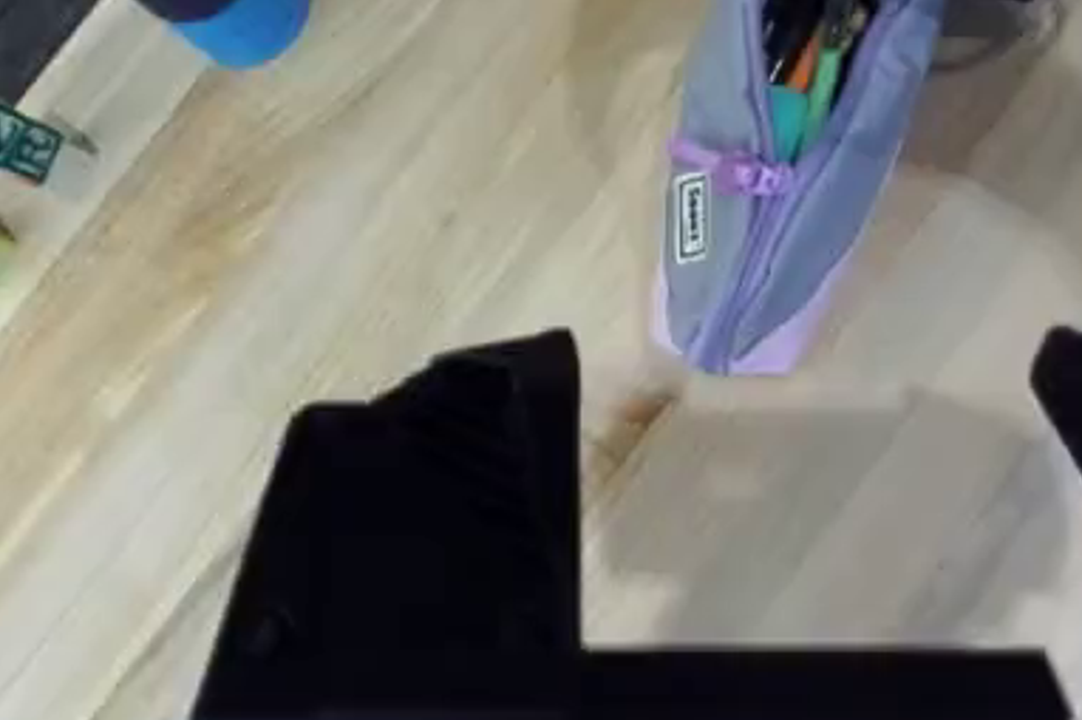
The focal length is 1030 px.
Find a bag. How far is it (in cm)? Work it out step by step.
Pixel: (766, 208)
Endpoints: (687, 85), (897, 155)
Size in the image = √((897 - 687)² + (155 - 85)²) = 221 px
Actual size ≈ 9.4 cm
Distance = focal length × actual size / size in the image = 1030 × 9.4 / 221 = 43.8 cm
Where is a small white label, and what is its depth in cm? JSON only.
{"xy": [689, 185], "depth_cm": 45.2}
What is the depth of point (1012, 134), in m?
0.483
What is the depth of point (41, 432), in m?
0.550
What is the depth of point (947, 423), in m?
0.462
